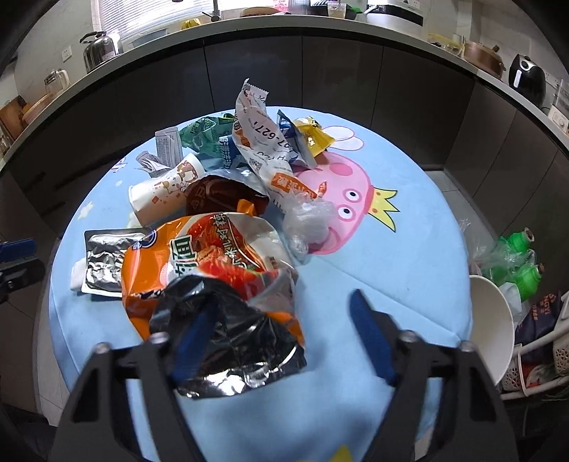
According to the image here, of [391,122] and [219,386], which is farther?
[391,122]

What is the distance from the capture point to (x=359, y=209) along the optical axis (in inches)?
8.49

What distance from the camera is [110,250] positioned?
163mm

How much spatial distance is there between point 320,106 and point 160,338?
914mm

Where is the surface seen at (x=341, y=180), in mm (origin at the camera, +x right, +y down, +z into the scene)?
(66, -66, 243)

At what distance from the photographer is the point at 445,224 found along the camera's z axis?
0.199 meters

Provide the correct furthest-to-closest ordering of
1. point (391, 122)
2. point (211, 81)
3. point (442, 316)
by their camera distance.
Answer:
point (391, 122), point (211, 81), point (442, 316)

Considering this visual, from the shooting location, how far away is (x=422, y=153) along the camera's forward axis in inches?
41.04

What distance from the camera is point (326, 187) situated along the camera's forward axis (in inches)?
9.30

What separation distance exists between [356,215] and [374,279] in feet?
0.229

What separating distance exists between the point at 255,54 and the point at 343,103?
1.334ft

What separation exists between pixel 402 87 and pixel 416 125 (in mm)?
252

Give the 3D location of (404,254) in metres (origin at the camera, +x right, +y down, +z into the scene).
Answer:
(0.110, 0.017, 0.180)

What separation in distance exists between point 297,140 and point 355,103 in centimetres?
73.6

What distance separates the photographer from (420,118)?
0.841 meters

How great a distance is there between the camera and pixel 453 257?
0.174m

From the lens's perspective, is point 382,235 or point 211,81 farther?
point 211,81

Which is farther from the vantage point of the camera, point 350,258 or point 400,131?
point 400,131

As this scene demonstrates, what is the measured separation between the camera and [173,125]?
68.9 centimetres

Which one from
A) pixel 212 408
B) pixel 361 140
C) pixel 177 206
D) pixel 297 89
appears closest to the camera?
pixel 212 408

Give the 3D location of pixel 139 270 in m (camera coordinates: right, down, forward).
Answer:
(-0.102, 0.024, 0.127)

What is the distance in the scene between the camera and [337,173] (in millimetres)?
251

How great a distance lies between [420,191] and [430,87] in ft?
3.145
